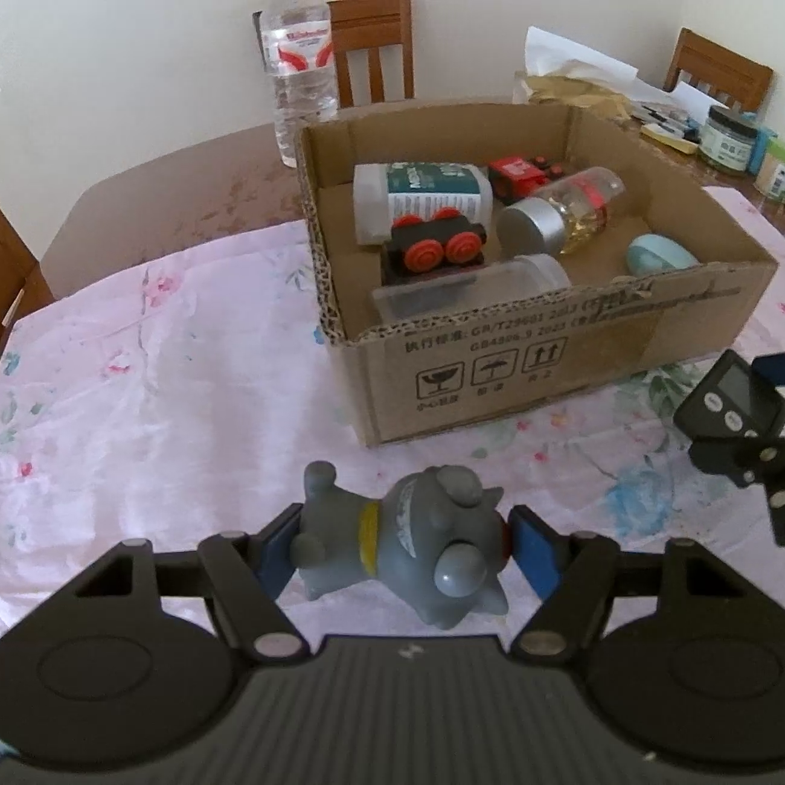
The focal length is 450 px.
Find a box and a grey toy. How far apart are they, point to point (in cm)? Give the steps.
Box: at (430, 374), depth ≈ 17.8 cm
Grey toy: at (433, 541), depth ≈ 12.0 cm
Difference across the image ≈ 5.0 cm
Depth difference = 17.8 - 12.0 = 5.8 cm
Total distance = √(difference across the image² + depth difference²) = √(5.0² + 5.8²) = 7.7 cm
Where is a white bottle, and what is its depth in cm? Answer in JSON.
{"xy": [296, 28], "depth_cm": 27.6}
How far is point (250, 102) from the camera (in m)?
0.936
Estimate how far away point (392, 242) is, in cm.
21.3
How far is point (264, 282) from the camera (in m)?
0.287
